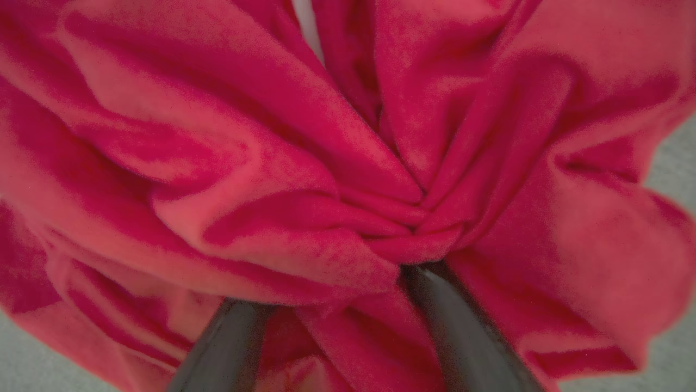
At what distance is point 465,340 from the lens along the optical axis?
0.199 ft

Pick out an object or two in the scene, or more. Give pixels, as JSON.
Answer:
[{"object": "red folds", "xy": [217, 164]}]

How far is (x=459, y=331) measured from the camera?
63 millimetres

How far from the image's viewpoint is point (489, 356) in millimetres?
55

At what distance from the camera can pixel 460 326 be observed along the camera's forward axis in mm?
63
